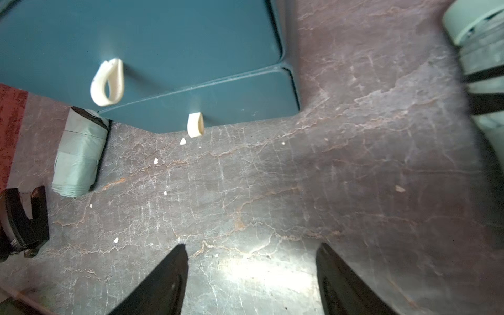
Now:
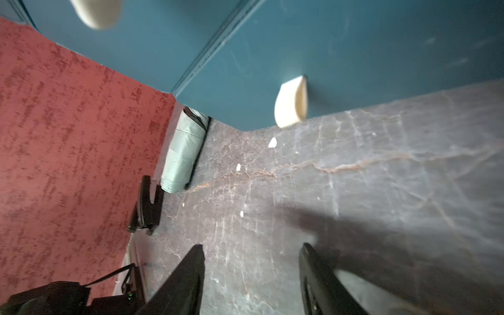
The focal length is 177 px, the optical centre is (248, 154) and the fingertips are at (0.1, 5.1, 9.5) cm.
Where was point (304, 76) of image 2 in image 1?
[201, 112]
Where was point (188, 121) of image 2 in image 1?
[86, 123]
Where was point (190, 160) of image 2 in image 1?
[94, 161]
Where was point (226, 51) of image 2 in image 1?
[158, 100]
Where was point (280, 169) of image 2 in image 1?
[190, 158]
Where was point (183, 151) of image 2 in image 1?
[85, 153]
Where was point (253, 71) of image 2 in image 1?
[174, 108]
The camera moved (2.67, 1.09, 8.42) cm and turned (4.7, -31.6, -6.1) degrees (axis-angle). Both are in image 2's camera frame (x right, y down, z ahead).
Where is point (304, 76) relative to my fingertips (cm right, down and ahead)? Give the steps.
Match in image 1: (201, 112)
Lens distortion: small
Corrected for the turn = (201, 112) rotated by (-4.7, 31.6, 6.1) degrees = (305, 127)
Disparity in y = 127 - 76 = 51 px
Pixels from centre = 127 - 154 = -27 px
Depth = (focal length * move down - pixels from centre * move ahead) / disparity = (177 * 1.09 - (-27) * 8.42) / 51 = (192.93 - (-227.34)) / 51 = 420.27 / 51 = 8.2 cm
Right of the camera: about 2.6 cm
Down from the camera: about -3.4 cm
Offset = (right, down, depth) - fingertips = (2.6, -3.4, 8.2) - (0.1, 5.1, 9.5) = (2.5, -8.5, -1.3) cm
Would closing now pinch that exact spot? no
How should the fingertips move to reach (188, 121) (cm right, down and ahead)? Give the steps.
Match in image 1: (86, 123)
Lens distortion: small
Corrected for the turn = (86, 123) rotated by (-4.7, 31.6, 6.1) degrees = (217, 136)
Disparity in x = 217 - 188 = 29 px
Pixels from centre = 217 - 248 = -31 px
Depth = (focal length * move right - pixels from centre * move ahead) / disparity = (177 * 2.67 - (-31) * 8.42) / 29 = (472.59 - (-261.02)) / 29 = 733.61 / 29 = 25.3 cm
Right of the camera: about -8.6 cm
Down from the camera: about -4.3 cm
Offset = (right, down, depth) - fingertips = (-8.6, -4.3, 25.3) - (0.1, 5.1, 9.5) = (-8.7, -9.4, 15.8) cm
Would closing now pinch that exact spot? no
